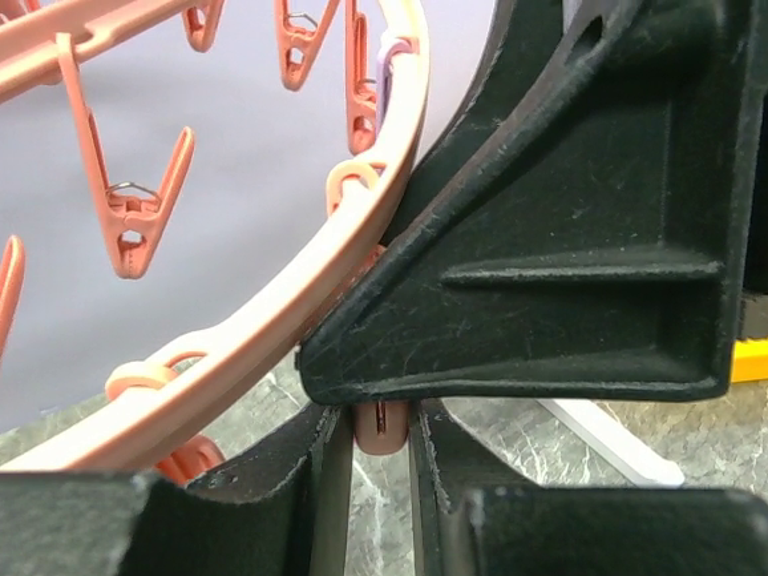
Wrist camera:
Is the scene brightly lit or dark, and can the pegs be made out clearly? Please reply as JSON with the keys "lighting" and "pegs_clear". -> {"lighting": "bright", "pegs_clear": true}
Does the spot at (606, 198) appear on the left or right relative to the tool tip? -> right
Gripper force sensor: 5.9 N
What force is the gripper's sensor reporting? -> The gripper's force sensor is reporting 5.9 N.
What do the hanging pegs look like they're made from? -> They look like they're made of moulded plastic, with a small metal wire spring in them.
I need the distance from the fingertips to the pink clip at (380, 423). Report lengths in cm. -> roughly 5cm
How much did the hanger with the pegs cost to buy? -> I can't tell what it cost, since nothing in the photo shows a price.
